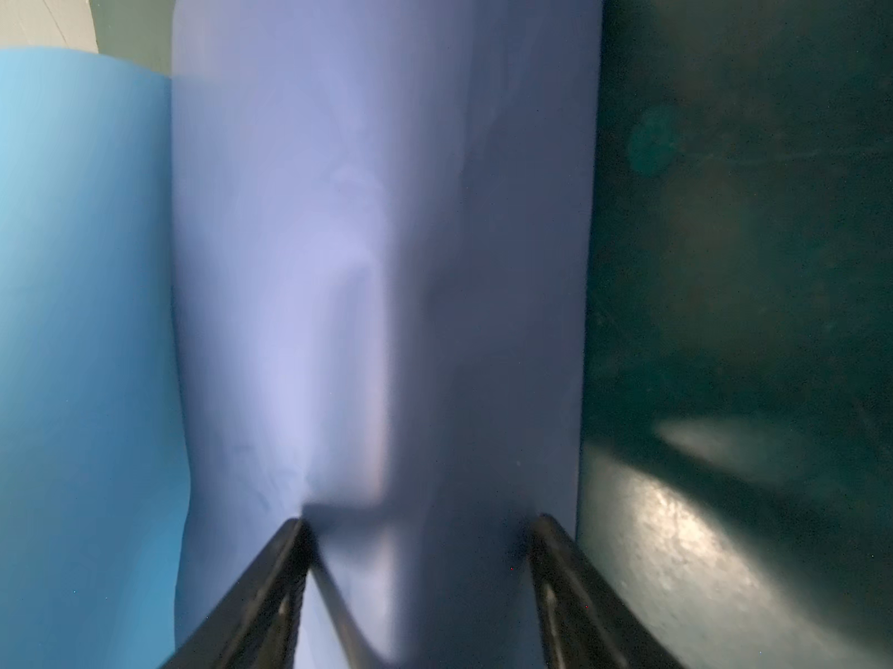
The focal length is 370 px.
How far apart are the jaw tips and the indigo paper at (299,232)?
73 millimetres
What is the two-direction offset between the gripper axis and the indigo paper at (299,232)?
20 millimetres left and 70 millimetres up
